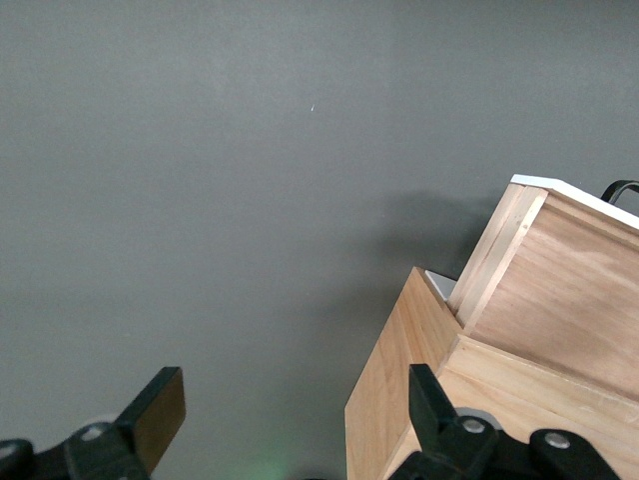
Question: What depth does the camera see the box at pixel (394, 400) at? I need it in inches. Digits only.
Answer: 16.9

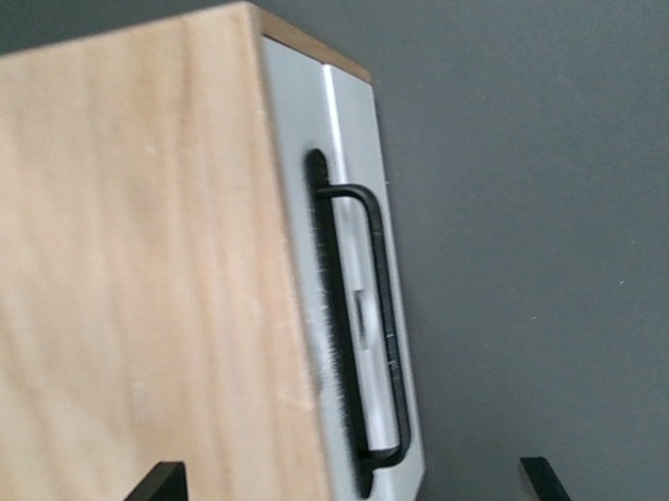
Question: What depth does the camera see the handle at pixel (389, 323) at? I need it in inches. Digits only.
Answer: 12.2

